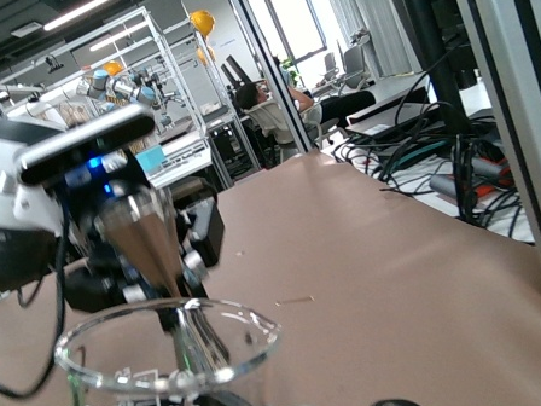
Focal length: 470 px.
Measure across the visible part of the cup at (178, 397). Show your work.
Physical size ≈ 4.4 cm
Edges: (73, 397), (268, 397)
Size in pixels = 268 − 73 = 195 px
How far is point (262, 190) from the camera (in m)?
1.32
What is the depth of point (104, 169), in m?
0.33
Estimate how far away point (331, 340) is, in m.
0.53
